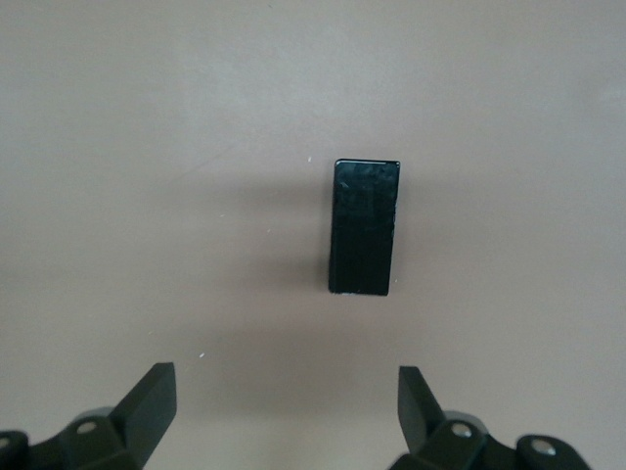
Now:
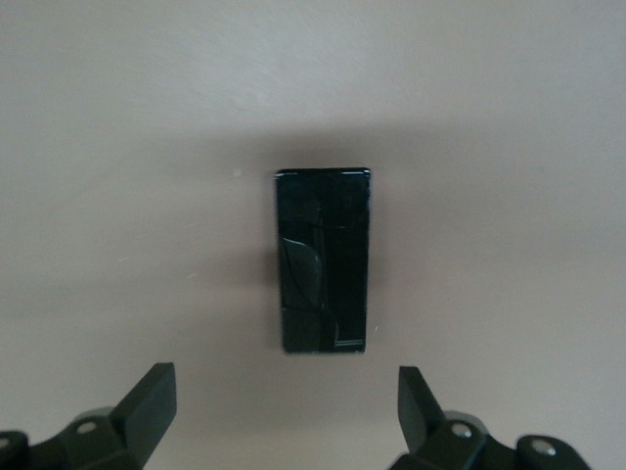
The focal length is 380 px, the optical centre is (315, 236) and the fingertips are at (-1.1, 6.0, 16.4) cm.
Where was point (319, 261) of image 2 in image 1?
[359, 226]
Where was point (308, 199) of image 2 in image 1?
[356, 181]
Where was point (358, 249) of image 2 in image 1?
[388, 218]
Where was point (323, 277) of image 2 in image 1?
[360, 239]
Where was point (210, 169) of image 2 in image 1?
[291, 156]
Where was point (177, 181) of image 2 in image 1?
[268, 162]
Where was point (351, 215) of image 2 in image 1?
[384, 196]
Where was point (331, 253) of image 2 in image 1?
[367, 222]
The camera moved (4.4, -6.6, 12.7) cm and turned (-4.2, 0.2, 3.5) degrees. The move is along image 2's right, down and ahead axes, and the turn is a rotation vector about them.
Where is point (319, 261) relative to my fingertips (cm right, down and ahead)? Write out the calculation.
In image 1: (359, 226)
Lens distortion: small
Without the rotation = (359, 226) rotated by (4.2, -0.2, -3.5) degrees = (356, 195)
Disparity in y = 195 - 261 = -66 px
Pixels from centre = 195 - 236 = -41 px
Depth = (focal length · move down - pixels from centre · move ahead) / disparity = (380 · (-6.6) - (-41) · 12.7) / (-66) = (-2508 - (-520.7)) / (-66) = -1987.3 / (-66) = 30.1 cm
Right of the camera = (x - centre x) · depth / focal length = (319 - 315) · 30.1 / 380 = 0.3 cm
Down from the camera = (y - centre y) · depth / focal length = (261 - 236) · 30.1 / 380 = 2.0 cm
Offset = (right, down, depth) - fingertips = (0.3, 2.0, 30.1) - (-1.1, 6.0, 16.4) = (1.4, -4.0, 13.7) cm
Between the fingers? no
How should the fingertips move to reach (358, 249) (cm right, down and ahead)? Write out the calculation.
In image 1: (388, 218)
Lens distortion: small
Without the rotation = (388, 218) rotated by (4.2, -0.2, -3.5) degrees = (385, 186)
Disparity in y = 186 - 249 = -63 px
Pixels from centre = 186 - 236 = -50 px
Depth = (focal length · move down - pixels from centre · move ahead) / disparity = (380 · (-6.6) - (-50) · 12.7) / (-63) = (-2508 - (-635)) / (-63) = -1873 / (-63) = 29.7 cm
Right of the camera = (x - centre x) · depth / focal length = (358 - 315) · 29.7 / 380 = 3.4 cm
Down from the camera = (y - centre y) · depth / focal length = (249 - 236) · 29.7 / 380 = 1.0 cm
Offset = (right, down, depth) - fingertips = (3.4, 1.0, 29.7) - (-1.1, 6.0, 16.4) = (4.5, -5.0, 13.3) cm
Between the fingers? no
